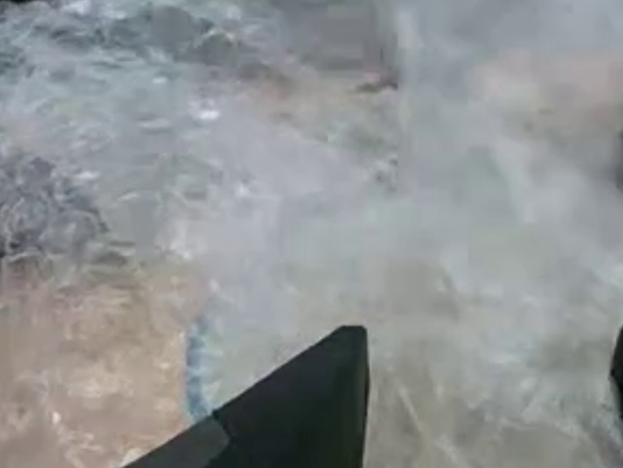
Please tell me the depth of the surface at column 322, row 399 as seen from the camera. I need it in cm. 8.0 centimetres
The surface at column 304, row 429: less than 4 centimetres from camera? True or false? false
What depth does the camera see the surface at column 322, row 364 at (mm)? 91 millimetres
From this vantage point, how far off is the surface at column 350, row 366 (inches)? 3.6 inches
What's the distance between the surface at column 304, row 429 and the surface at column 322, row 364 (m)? 0.018 metres
